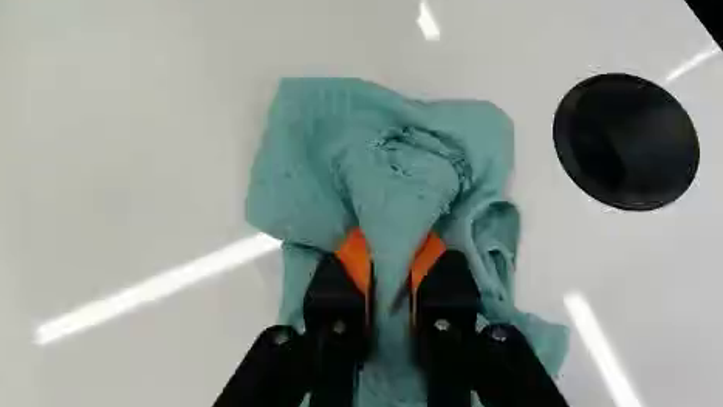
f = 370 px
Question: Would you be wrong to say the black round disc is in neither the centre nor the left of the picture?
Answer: No.

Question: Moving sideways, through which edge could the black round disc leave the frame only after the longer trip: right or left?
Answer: Left.

